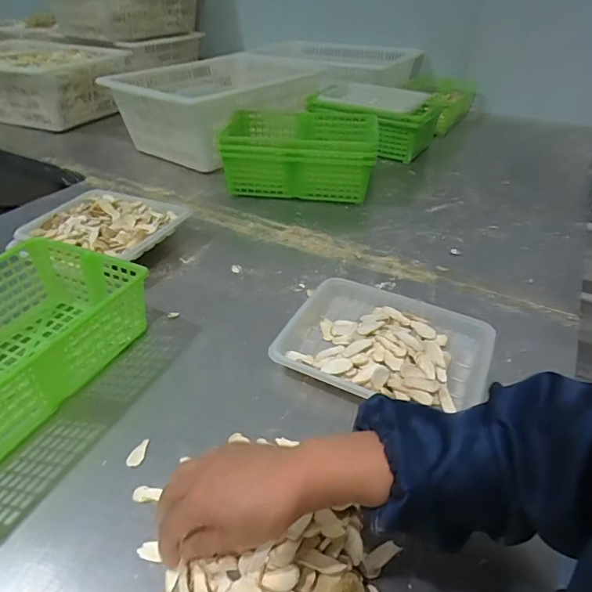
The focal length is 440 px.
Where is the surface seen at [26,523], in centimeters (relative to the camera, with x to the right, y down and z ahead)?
(-26.5, 22.3, 43.0)

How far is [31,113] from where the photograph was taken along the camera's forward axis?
4.823ft

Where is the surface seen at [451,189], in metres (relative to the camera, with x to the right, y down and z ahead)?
(0.376, -0.256, 1.058)

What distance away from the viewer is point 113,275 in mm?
637

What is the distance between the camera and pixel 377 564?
1.298 feet

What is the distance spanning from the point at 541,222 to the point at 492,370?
1.553 feet

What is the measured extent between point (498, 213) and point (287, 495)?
33.14 inches

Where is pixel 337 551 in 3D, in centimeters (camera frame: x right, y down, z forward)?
(3.7, 22.7, 38.9)

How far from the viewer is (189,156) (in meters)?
1.198

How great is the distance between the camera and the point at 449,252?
0.833m

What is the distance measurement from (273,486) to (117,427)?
0.883ft

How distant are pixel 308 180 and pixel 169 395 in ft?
2.047

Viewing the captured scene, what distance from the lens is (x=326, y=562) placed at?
37.4cm

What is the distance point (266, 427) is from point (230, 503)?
0.179 meters

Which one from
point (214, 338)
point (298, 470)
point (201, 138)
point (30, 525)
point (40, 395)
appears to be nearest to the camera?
point (298, 470)

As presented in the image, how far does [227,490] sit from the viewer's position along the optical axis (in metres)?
0.345

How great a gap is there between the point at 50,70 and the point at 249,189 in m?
0.849

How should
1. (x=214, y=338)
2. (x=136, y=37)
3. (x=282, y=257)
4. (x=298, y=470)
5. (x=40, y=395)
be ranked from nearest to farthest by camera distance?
(x=298, y=470), (x=40, y=395), (x=214, y=338), (x=282, y=257), (x=136, y=37)

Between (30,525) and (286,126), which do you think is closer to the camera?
(30,525)

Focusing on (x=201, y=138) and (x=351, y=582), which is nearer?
(x=351, y=582)

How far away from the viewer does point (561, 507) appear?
0.281 metres

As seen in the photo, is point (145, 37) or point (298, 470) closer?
point (298, 470)

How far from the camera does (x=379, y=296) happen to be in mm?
683
